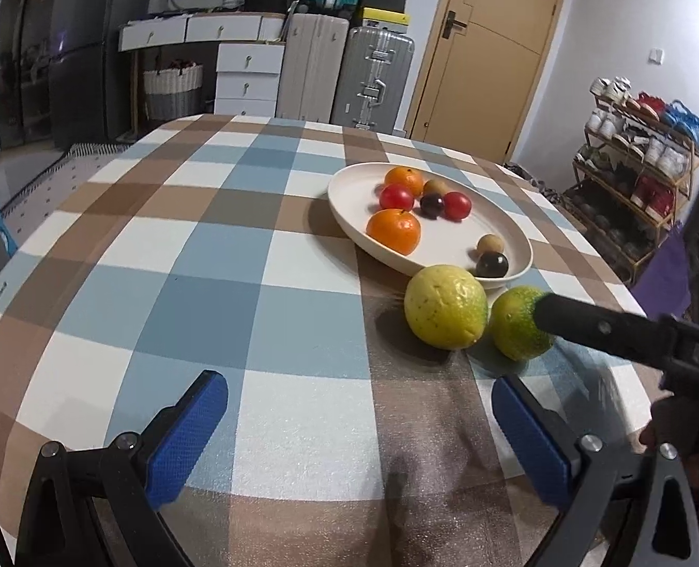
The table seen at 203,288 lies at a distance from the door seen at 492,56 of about 252.7 centimetres.
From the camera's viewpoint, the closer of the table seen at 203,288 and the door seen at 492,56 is the table.
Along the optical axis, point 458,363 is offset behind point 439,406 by 2.5 centimetres.
